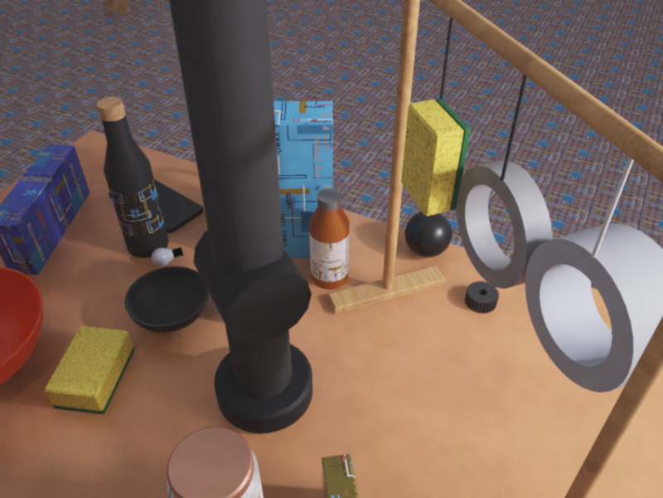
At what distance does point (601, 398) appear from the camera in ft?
2.32

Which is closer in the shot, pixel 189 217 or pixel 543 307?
pixel 543 307

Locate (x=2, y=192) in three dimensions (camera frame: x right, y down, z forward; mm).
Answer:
(-534, -91, 997)

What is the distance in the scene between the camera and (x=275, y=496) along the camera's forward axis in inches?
24.43

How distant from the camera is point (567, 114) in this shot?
2740 mm

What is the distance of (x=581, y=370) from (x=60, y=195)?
29.80 inches

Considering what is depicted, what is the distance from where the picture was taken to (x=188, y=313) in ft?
2.62

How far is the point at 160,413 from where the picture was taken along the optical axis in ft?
2.27

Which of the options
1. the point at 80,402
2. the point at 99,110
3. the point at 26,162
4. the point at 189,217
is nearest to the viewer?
the point at 80,402

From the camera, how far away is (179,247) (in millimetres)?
871

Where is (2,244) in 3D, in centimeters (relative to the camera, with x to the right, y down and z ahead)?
(-44.1, -0.6, 82.2)

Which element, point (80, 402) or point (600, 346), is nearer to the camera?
point (600, 346)

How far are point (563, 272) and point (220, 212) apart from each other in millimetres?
274

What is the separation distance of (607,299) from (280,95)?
2.61 m

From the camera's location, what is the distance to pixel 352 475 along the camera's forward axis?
559 mm

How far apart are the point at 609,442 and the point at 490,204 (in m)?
1.89

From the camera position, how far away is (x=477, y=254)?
561 mm

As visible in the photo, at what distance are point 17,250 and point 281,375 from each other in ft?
1.41

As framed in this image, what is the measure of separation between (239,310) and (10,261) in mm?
473

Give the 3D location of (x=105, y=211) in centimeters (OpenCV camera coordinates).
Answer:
(-35.4, -5.9, 96.2)

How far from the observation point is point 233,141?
44.8 cm

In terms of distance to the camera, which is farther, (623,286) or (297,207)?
(297,207)

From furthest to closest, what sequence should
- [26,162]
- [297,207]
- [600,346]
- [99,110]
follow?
1. [26,162]
2. [297,207]
3. [99,110]
4. [600,346]
